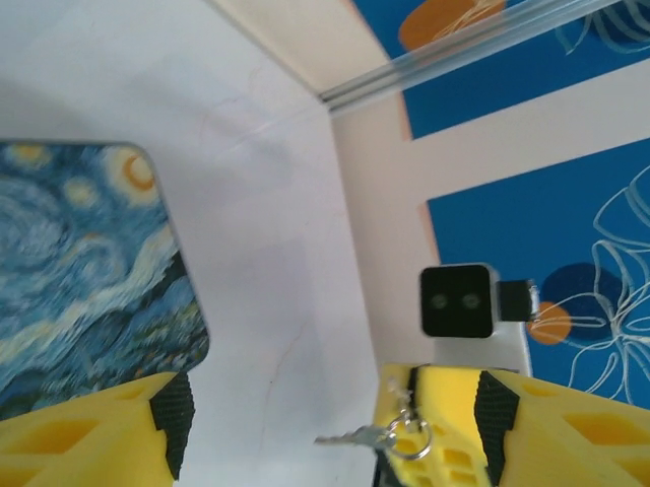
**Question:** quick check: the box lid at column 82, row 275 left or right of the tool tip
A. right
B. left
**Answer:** B

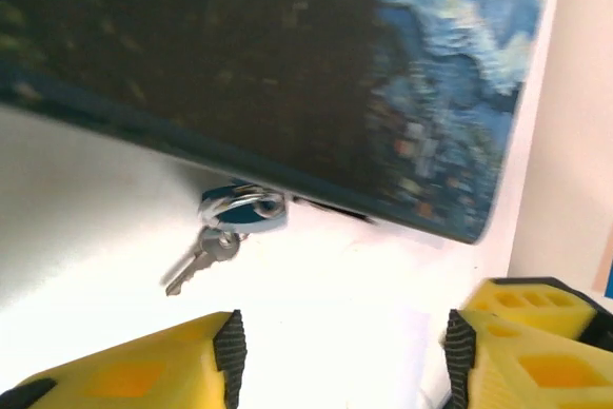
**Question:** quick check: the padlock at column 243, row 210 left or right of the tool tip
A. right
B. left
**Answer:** B

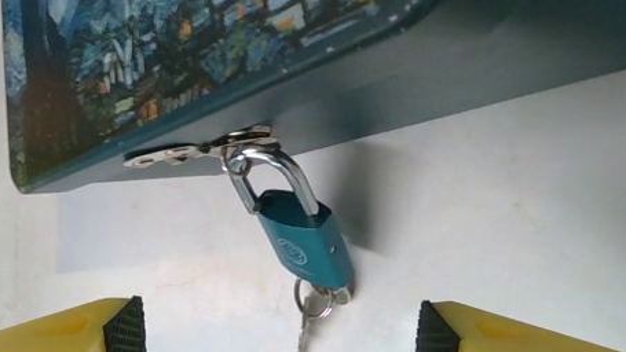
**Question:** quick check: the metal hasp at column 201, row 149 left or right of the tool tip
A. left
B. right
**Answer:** A

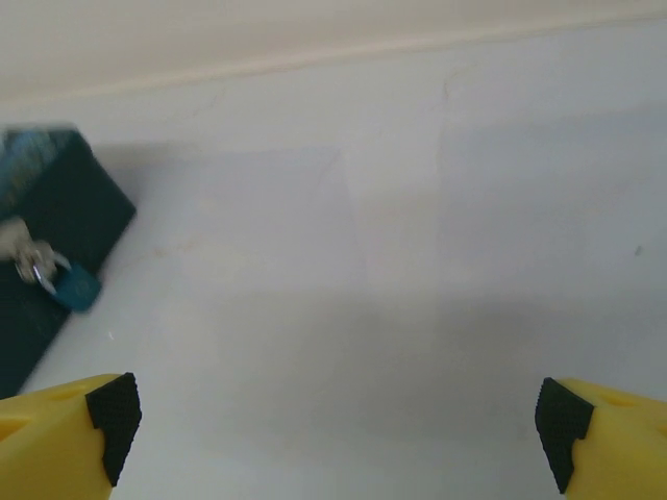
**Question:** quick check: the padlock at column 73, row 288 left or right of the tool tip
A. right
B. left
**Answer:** B

